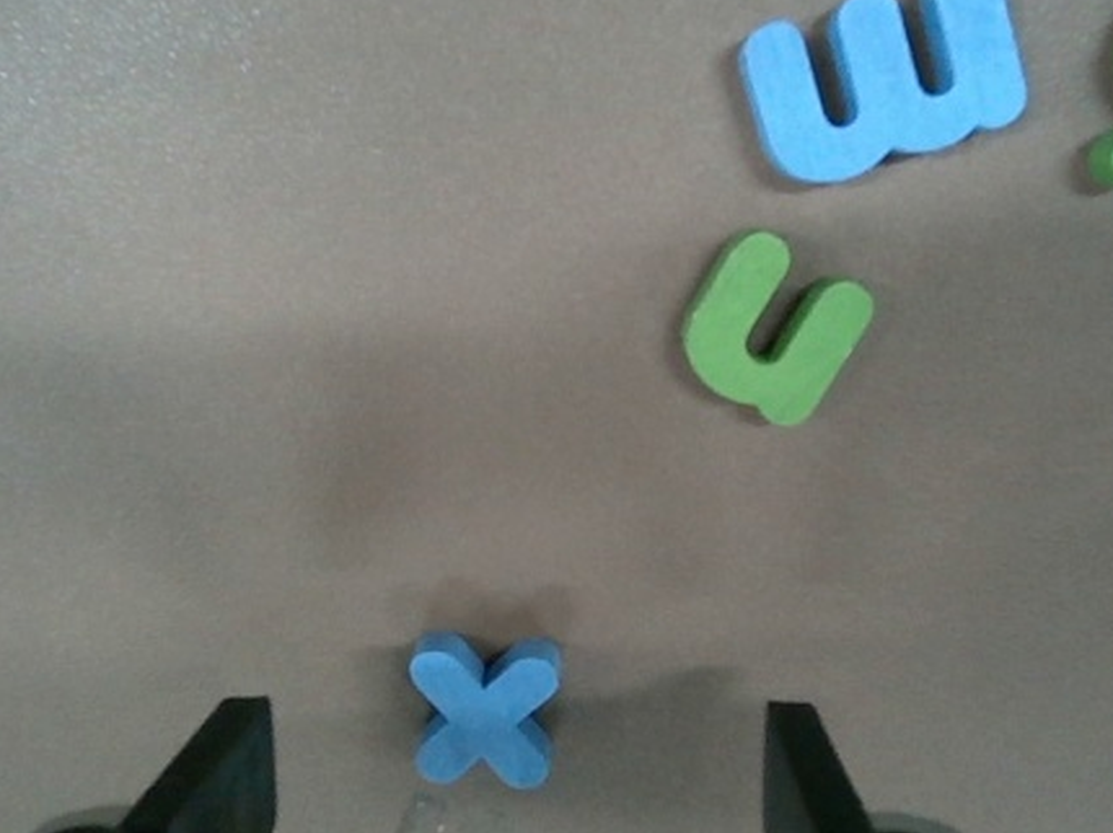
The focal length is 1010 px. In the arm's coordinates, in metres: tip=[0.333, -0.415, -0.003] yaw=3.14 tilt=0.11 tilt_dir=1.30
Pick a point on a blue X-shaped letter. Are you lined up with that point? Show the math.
Blue X-shaped letter: at (482, 704)
Going straight down, the gripper lands at: (518, 768)
Gap right in the picture ≈ -0.006 m
Gap up in the picture ≈ 0.012 m
Picture right, in the arm's axes = (cos(yaw), sin(yaw)) = (cos(3.14), sin(3.14)) = (-1.000, 0.002)
Picture up, in the arm's axes = (-sin(yaw), cos(yaw)) = (-0.002, -1.000)
Move = gap right × picture right + gap up × picture up = -0.006 × (-1.000, 0.002) + 0.012 × (-0.002, -1.000) = (0.006, -0.012) m
Goal = tip + move = (0.333, -0.415) + (0.006, -0.012) = (0.339, -0.427) m
Distance to move = √(0.006² + (-0.012)²) = 0.013 m
Lined up (within 0.02 m)? 0.013 < 0.02, so yes
